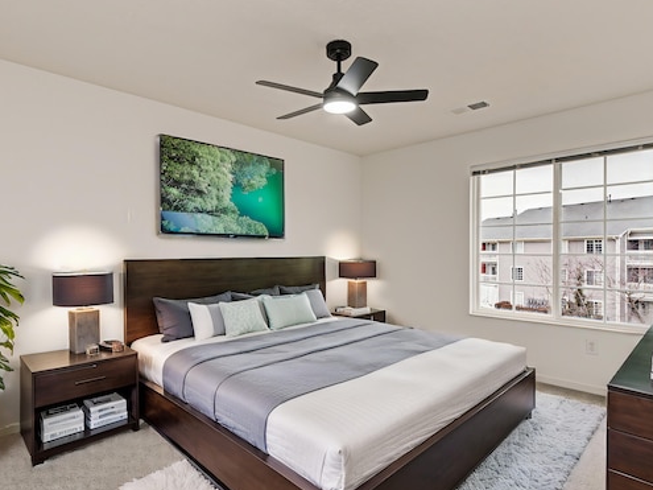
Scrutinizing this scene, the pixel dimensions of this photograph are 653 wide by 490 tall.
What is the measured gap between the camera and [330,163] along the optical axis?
532cm

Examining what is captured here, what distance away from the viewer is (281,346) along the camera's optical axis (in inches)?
122

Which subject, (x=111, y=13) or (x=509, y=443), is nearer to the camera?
(x=111, y=13)

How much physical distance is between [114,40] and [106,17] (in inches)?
10.4

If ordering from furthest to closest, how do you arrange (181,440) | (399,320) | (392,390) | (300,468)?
(399,320), (181,440), (392,390), (300,468)

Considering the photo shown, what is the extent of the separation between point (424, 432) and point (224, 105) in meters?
3.21

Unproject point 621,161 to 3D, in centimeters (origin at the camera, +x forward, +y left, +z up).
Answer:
(370, -274, 77)

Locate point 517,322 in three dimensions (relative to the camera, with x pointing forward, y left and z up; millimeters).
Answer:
(4229, -2043, -835)

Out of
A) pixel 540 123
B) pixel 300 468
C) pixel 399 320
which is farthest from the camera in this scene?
pixel 399 320

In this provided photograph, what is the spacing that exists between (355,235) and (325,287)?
37.7 inches

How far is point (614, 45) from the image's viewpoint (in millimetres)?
2687

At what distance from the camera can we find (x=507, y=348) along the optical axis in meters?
3.07

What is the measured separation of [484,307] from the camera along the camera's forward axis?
4.61 m

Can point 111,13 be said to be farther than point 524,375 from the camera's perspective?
No

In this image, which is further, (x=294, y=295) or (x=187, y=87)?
(x=294, y=295)

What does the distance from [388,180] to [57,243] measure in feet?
12.6

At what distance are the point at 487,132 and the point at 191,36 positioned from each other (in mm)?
3257

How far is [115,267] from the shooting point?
3426mm

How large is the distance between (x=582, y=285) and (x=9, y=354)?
4.97m

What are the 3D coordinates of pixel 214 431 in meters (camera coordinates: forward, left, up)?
(2.25, 0.64, -1.06)

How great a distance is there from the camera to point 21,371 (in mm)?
2870

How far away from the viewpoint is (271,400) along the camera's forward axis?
6.75 ft

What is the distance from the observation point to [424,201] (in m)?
5.02
